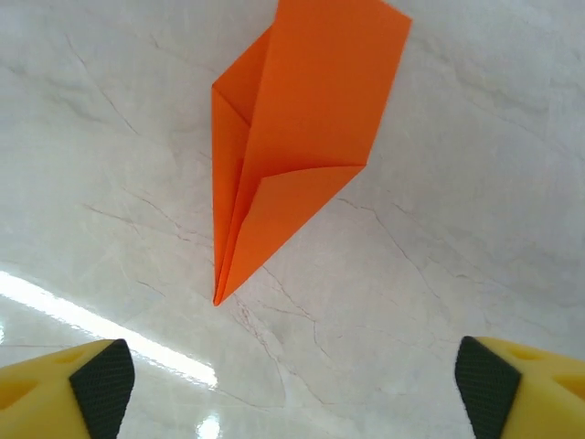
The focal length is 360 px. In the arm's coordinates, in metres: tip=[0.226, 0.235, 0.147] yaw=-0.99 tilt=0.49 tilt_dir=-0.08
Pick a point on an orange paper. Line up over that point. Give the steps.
Orange paper: at (299, 102)
Spot straight below the gripper: (224, 263)
Gap right in the image ≈ 0.047 m
Gap up in the image ≈ 0.099 m
Image right, in the arm's axes = (cos(yaw), sin(yaw)) = (cos(-0.99), sin(-0.99)) = (0.549, -0.836)
Image up, in the arm's axes = (-sin(yaw), cos(yaw)) = (0.836, 0.549)
Move = gap right * image right + gap up * image up = 0.047 * (0.549, -0.836) + 0.099 * (0.836, 0.549) = (0.109, 0.015) m
New position = tip + move = (0.226, 0.235) + (0.109, 0.015) = (0.335, 0.250) m
Distance to move = sqrt(0.109^2 + 0.015^2) = 0.110 m
Lined up to begin with (within 0.02 m)? 0.110 >= 0.02, so no
